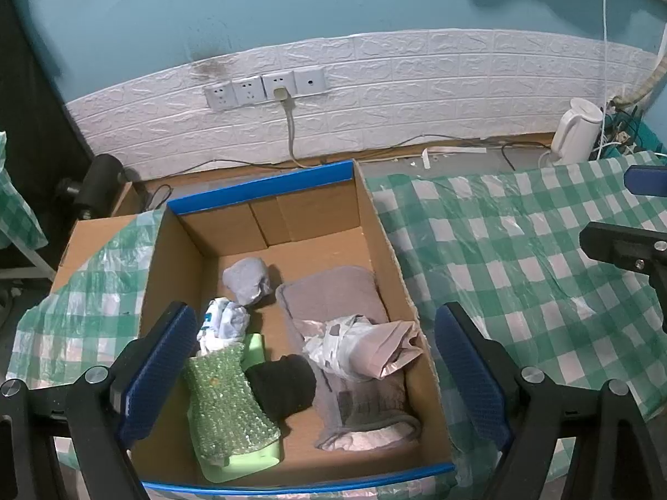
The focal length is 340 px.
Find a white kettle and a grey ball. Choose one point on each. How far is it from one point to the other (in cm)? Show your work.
White kettle: pixel (575, 130), depth ≈ 75.0 cm
Grey ball: pixel (247, 279), depth ≈ 36.1 cm
Gap in the image plane ≈ 89.5 cm
Depth gap = 75.0 - 36.1 = 38.9 cm
Total distance = √(gap in the image plane² + depth gap²) = √(89.5² + 38.9²) = 97.6 cm
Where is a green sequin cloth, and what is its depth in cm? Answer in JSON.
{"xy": [228, 403], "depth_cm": 27.1}
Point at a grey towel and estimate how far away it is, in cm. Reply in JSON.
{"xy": [343, 292], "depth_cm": 35.0}
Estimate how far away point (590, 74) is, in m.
0.779
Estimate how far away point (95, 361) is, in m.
0.354
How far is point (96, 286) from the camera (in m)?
0.419
